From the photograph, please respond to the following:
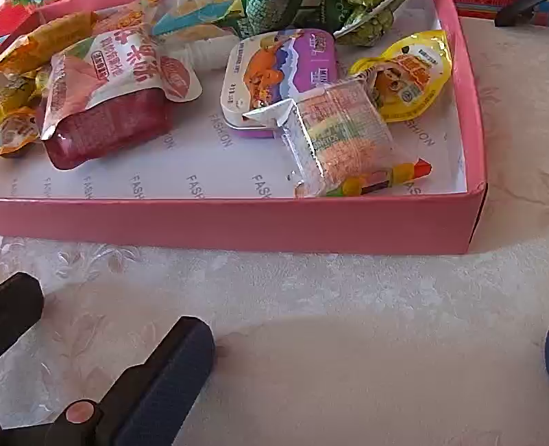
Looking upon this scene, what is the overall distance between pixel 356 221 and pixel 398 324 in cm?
3.3

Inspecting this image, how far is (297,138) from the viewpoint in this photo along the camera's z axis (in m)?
0.134

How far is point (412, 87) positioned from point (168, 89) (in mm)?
98

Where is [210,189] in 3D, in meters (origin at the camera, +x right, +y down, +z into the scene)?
(-0.024, -0.012, 0.156)

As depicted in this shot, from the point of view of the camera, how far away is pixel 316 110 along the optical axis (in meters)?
0.127

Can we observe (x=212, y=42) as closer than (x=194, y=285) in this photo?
No

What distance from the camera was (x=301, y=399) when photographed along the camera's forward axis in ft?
0.354

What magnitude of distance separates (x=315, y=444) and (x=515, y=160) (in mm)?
123

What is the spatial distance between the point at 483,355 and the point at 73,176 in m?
0.176

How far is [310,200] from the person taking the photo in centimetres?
10.5

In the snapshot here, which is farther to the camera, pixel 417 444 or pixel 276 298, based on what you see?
pixel 276 298

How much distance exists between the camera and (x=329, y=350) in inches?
4.50

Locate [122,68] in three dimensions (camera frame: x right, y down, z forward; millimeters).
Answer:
(-70, -64, 167)

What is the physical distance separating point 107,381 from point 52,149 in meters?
0.099

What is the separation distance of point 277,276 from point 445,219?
0.054 metres

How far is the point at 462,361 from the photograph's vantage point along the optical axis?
0.339 feet

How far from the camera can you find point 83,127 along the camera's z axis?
0.158 m

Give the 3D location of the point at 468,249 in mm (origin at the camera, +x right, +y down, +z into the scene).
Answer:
(61, 9, 123)

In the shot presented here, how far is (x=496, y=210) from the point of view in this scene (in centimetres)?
12.9

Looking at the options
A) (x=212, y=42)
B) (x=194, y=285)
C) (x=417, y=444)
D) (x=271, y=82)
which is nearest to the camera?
(x=417, y=444)

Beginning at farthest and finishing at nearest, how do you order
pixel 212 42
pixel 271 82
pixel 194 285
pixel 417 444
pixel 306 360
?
1. pixel 212 42
2. pixel 271 82
3. pixel 194 285
4. pixel 306 360
5. pixel 417 444

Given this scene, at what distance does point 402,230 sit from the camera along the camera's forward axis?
0.112 metres

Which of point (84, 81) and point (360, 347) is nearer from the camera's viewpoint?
point (360, 347)
